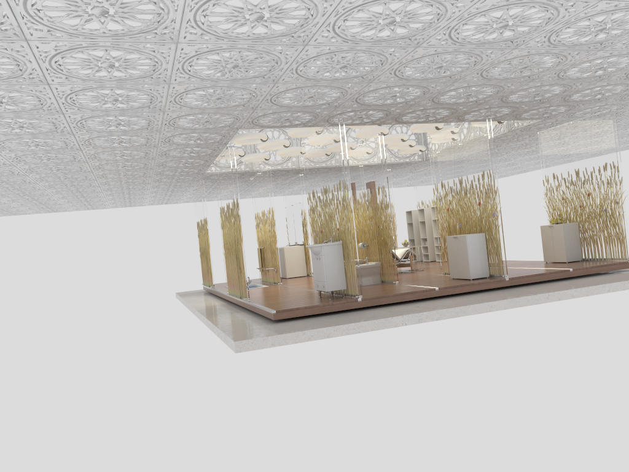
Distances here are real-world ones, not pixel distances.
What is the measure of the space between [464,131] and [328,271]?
3.43 m

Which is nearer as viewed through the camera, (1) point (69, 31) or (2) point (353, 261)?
(1) point (69, 31)

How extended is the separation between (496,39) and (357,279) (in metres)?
3.61

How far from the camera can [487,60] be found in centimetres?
649

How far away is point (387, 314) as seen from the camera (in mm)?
7060

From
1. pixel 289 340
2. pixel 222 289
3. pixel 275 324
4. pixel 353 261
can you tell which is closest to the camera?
pixel 289 340

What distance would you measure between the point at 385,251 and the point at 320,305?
2429 mm

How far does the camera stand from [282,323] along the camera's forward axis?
719cm

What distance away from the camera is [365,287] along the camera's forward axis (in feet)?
30.7

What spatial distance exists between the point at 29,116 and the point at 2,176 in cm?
483

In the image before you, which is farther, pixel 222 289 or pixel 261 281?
pixel 261 281

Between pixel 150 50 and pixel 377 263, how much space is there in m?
5.78

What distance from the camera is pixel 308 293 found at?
30.5ft

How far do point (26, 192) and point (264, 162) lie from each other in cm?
585

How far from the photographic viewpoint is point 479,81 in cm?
735

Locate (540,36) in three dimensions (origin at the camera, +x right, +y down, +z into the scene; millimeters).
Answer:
(2408, -2121, 5796)

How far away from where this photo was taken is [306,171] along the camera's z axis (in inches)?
365

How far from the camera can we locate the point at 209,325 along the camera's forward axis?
27.3 feet

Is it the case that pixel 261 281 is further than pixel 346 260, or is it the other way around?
pixel 261 281

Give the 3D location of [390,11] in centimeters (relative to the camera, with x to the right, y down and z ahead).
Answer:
(66, -195, 476)

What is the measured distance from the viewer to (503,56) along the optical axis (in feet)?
20.8

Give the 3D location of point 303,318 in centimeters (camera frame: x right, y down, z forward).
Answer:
(-16, 113, 746)

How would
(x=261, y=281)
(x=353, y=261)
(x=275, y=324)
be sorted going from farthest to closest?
(x=261, y=281) > (x=353, y=261) > (x=275, y=324)
